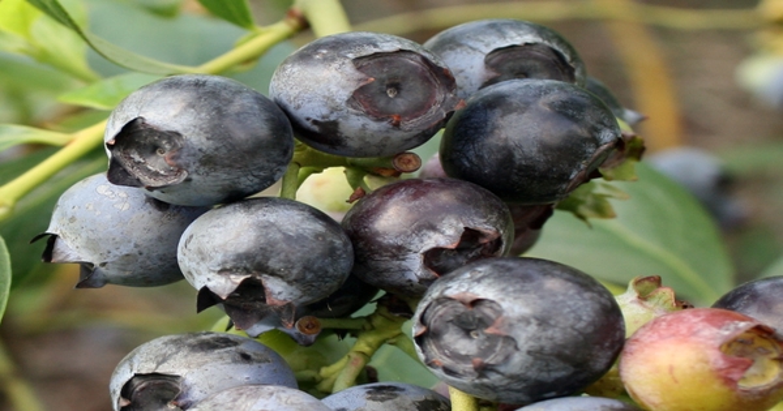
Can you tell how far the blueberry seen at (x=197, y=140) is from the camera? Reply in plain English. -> The camera is 11.1 centimeters from the blueberry seen at (x=197, y=140).
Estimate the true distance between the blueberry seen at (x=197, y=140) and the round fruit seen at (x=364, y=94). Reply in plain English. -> Close to 1.5 centimeters.
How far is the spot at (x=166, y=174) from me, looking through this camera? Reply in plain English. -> Approximately 11.2 centimeters.
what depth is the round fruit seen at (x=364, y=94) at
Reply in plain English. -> The depth is 11.5 centimeters.
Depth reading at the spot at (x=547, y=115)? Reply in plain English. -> It's 11.7 centimeters away.
